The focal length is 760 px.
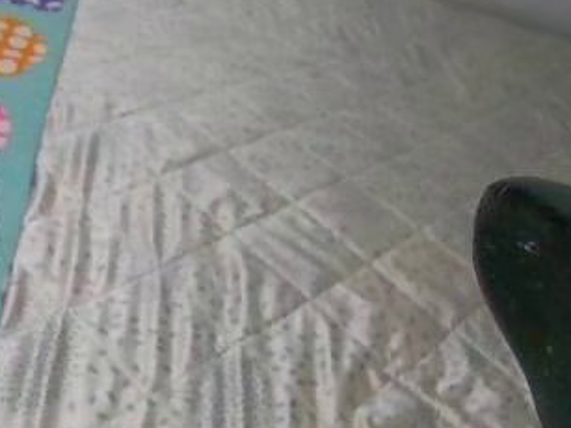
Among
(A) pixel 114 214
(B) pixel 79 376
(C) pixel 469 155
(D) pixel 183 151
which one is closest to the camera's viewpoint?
(B) pixel 79 376

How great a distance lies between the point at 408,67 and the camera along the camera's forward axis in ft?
3.660

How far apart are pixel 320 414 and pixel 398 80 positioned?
60.5 centimetres

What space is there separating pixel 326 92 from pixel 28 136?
0.412 meters

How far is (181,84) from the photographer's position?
2.817 feet

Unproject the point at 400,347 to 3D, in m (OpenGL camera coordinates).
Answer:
(0.096, -0.112, -0.669)

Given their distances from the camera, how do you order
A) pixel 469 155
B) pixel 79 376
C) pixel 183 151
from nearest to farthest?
pixel 79 376
pixel 183 151
pixel 469 155

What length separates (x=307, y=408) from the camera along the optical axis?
0.582 metres

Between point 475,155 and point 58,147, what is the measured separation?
1.747 ft

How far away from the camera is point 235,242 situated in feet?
2.262

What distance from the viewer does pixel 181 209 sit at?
27.47 inches

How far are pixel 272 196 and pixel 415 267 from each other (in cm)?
15.3

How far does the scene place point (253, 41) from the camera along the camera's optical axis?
1.006 metres

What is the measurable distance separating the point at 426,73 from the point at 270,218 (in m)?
0.493

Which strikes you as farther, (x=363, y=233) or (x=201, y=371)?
(x=363, y=233)

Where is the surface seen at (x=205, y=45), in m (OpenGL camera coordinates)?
(-0.100, 0.213, -0.948)

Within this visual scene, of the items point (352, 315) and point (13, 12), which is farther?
point (13, 12)

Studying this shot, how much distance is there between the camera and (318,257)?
71.7cm

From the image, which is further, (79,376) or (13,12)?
(13,12)

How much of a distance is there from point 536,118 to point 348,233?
20.12 inches

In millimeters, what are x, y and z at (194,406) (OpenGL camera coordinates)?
(-65, -136, -543)

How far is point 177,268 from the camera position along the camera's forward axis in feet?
2.093

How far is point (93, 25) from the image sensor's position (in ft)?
2.923
